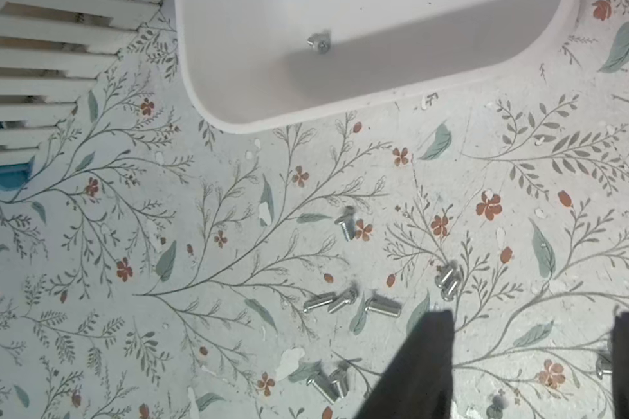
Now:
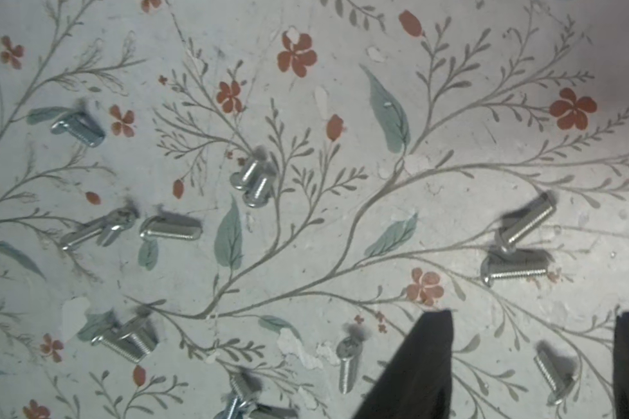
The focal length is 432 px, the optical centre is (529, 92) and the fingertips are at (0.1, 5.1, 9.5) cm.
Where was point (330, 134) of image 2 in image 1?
[502, 259]
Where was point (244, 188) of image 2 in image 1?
[442, 287]
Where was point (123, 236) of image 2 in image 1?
[345, 307]
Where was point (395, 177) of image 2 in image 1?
[541, 293]
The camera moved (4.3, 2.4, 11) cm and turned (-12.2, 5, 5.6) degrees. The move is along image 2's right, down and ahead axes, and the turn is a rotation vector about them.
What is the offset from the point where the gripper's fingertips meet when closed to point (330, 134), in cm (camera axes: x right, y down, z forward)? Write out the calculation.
Match in image 1: (502, 259)
Lens distortion: small
Without the rotation = (502, 259) rotated by (12.2, -5, -5.6) degrees = (478, 164)
Parallax in x = 478 - 330 = 148 px
Pixels from centre = 478 - 529 = -51 px
Depth = (focal length · move right - pixels from centre · move ahead) / parallax = (432 · 4.3 - (-51) · 11) / 148 = (1857.6 - (-561)) / 148 = 2418.6 / 148 = 16.3 cm
Right of the camera = (x - centre x) · depth / focal length = (330 - 529) · 16.3 / 432 = -7.5 cm
Down from the camera = (y - centre y) · depth / focal length = (134 - 92) · 16.3 / 432 = 1.6 cm
From the fingertips = (right, down, depth) - fingertips = (-7.5, 1.6, 16.3) - (0.1, 5.1, 9.5) = (-7.6, -3.5, 6.8) cm
Between the fingers? no
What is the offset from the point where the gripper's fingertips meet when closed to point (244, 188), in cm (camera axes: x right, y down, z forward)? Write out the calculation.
Match in image 1: (442, 287)
Lens distortion: small
Without the rotation = (442, 287) rotated by (12.2, -5, -5.6) degrees = (424, 196)
Parallax in x = 424 - 244 = 180 px
Pixels from centre = 424 - 529 = -105 px
Depth = (focal length · move right - pixels from centre · move ahead) / parallax = (432 · 4.3 - (-105) · 11) / 180 = (1857.6 - (-1155)) / 180 = 3012.6 / 180 = 16.7 cm
Right of the camera ≈ -11.0 cm
Down from the camera ≈ 3.5 cm
From the fingertips = (right, down, depth) - fingertips = (-11.0, 3.5, 16.7) - (0.1, 5.1, 9.5) = (-11.1, -1.6, 7.2) cm
Between the fingers? no
